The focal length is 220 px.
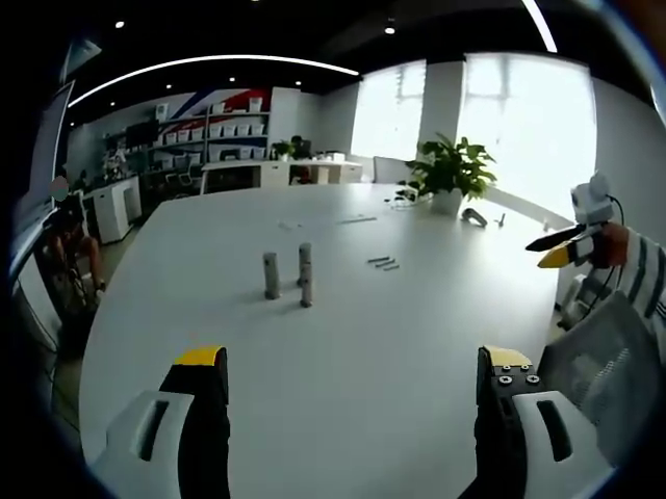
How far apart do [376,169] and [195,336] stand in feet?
5.694

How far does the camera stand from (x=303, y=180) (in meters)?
3.974

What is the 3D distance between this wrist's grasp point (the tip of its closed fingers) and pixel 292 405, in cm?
10.9

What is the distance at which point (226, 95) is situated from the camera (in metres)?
3.564

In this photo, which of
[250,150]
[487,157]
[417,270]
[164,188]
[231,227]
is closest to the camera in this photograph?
[417,270]

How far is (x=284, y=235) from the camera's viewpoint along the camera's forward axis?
50.1 cm

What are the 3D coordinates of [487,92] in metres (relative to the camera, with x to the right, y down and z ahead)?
(1.690, -1.971, 1.719)

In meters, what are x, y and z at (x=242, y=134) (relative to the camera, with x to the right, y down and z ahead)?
(-2.449, -2.766, 4.132)

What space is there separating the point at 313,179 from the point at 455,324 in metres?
3.994

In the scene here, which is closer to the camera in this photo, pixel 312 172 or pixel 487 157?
pixel 487 157

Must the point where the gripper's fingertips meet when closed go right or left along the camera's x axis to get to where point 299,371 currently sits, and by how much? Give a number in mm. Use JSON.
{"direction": "left", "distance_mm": 54}

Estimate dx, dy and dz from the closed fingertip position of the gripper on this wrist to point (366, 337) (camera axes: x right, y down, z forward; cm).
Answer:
(1.9, 4.3, 13.8)

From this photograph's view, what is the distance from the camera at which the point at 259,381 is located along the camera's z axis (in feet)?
0.591

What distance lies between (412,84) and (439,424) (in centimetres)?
393.5

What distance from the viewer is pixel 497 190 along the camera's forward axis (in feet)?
6.626

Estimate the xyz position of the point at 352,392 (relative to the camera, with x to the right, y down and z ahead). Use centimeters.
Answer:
(0.4, 13.6, 18.4)

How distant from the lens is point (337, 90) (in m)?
4.239

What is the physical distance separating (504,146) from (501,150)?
0.225 ft

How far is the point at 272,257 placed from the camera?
0.275 m

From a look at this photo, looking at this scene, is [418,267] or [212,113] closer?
[418,267]

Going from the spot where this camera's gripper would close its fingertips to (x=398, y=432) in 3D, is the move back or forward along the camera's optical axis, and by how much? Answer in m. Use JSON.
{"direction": "forward", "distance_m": 0.029}

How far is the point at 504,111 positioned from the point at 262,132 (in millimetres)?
4882

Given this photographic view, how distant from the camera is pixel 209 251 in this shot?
394 mm

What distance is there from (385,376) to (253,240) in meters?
0.393

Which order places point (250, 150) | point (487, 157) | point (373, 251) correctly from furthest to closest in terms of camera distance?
point (250, 150) → point (487, 157) → point (373, 251)

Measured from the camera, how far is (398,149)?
326.9 cm
